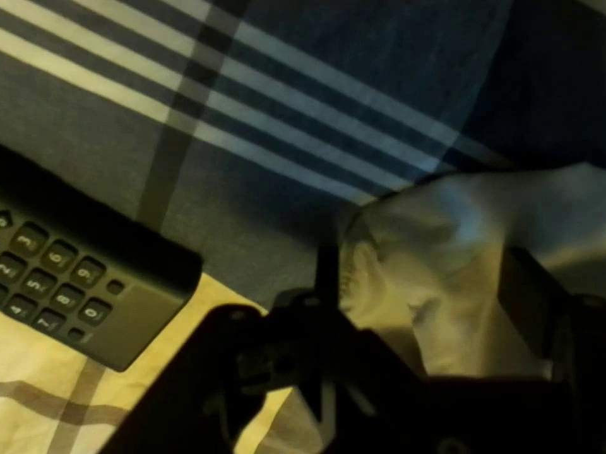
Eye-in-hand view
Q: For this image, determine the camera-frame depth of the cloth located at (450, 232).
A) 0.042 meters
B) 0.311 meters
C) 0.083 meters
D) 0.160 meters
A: D
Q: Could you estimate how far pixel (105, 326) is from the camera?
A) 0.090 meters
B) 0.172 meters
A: B
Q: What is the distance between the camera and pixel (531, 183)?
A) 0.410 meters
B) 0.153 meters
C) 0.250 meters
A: B
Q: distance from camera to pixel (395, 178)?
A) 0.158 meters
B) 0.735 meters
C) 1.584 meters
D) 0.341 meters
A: A
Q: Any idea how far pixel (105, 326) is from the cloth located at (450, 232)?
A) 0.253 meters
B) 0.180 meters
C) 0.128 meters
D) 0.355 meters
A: C
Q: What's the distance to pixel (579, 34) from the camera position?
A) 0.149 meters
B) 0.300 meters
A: A
